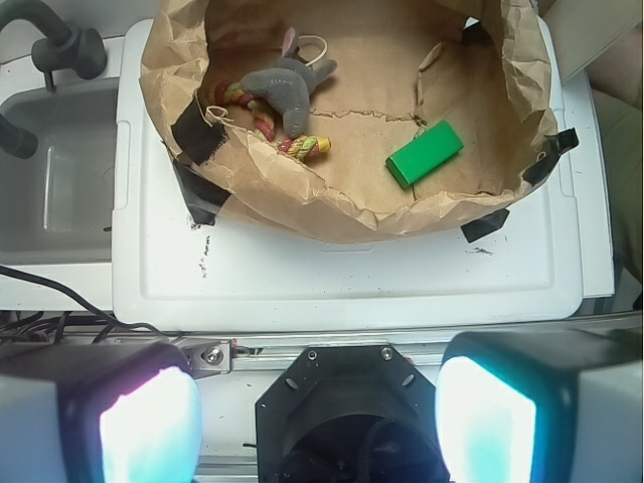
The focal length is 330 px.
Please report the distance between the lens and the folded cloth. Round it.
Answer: folded cloth not found
At what distance from the camera does the grey toy appear? Round it.
Answer: 10in
Where in the image do you see the white worktop, and how far from the camera (in inches)?
Answer: (352, 272), 11in
Depth of the spot at pixel (429, 308) from the viewer? Round it.
Answer: 11in
The spot at pixel (94, 126) — depth? Round it.
Answer: 12in
Where in the image do you see the block, and how far from the camera (in inches)?
Answer: (427, 155), 11in
Where in the image do you see a paper tray, and how far from the camera (in inches)?
Answer: (301, 206), 7in
